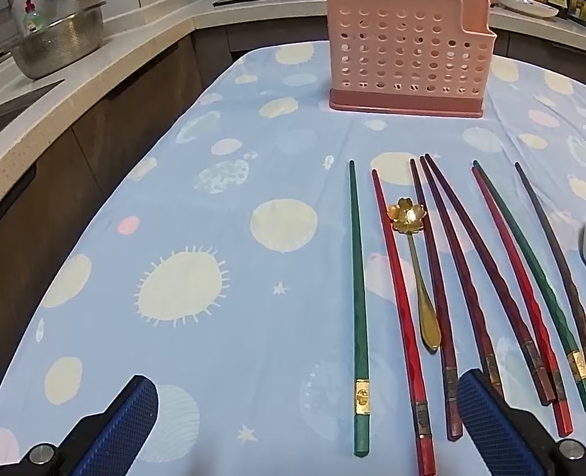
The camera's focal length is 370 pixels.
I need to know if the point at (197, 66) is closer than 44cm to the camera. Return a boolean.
false
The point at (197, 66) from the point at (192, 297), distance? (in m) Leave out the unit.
0.849
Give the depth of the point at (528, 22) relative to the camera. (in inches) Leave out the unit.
25.5
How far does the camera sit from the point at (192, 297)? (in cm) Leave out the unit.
23.1
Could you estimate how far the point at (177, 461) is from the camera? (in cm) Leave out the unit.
15.4
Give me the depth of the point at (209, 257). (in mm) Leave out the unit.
254
